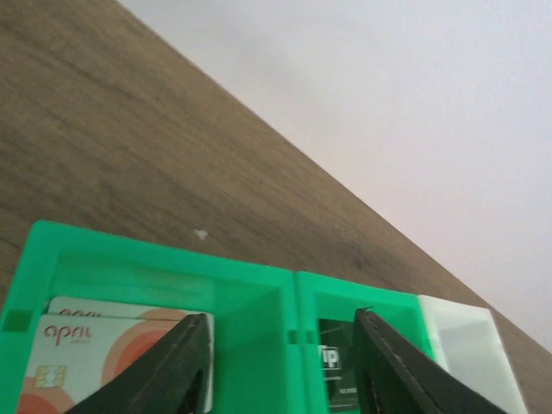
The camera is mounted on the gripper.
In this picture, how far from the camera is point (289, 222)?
31.7 cm.
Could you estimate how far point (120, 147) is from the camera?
24.2 cm.
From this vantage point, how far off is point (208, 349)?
9.0 cm.
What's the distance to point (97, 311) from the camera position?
17.1 cm.
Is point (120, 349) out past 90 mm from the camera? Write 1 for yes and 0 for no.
1
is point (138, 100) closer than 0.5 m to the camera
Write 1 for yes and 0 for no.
1
